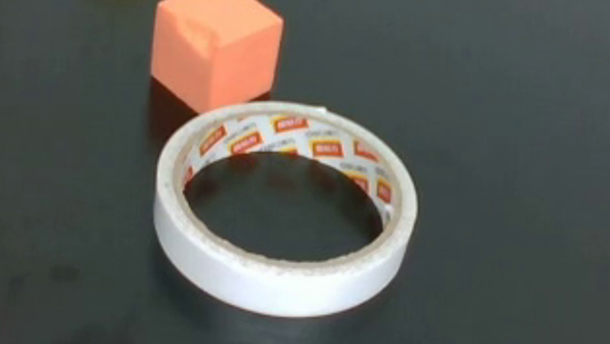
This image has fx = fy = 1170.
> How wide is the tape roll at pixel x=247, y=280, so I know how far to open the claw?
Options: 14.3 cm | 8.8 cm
8.8 cm
